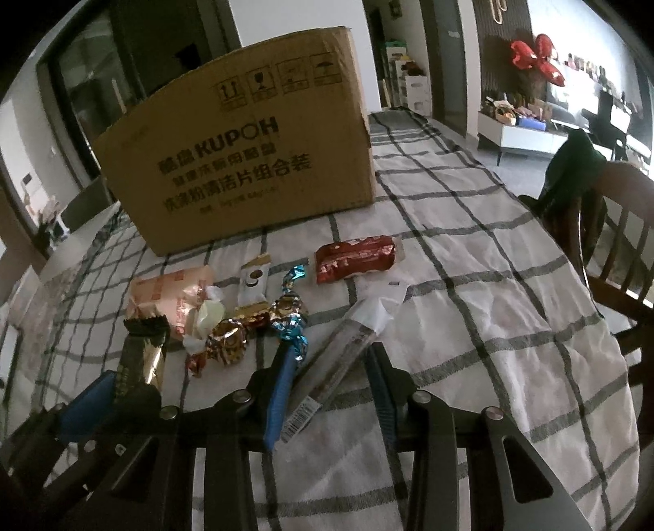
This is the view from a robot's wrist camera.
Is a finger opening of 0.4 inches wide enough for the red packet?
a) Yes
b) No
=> b) No
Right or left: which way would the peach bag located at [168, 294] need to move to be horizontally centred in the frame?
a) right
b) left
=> a) right
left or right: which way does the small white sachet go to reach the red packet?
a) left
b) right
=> b) right
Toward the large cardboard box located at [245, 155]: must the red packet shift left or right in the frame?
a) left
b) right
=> a) left
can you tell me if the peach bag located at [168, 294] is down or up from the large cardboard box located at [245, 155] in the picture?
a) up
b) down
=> b) down
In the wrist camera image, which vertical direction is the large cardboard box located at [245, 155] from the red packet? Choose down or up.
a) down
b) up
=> b) up
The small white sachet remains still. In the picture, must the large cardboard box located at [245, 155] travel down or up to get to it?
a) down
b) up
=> a) down
